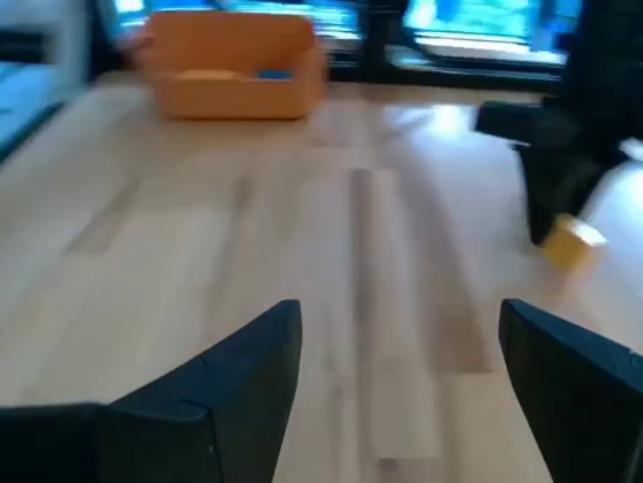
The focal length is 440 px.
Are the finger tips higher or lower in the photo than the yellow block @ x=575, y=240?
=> Lower
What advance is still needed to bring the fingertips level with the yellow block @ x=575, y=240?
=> 21.1 cm
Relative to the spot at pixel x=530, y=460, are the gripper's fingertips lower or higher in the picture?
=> Higher
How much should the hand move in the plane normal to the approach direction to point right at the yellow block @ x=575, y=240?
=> Right: 14.8 cm, down: 5.8 cm
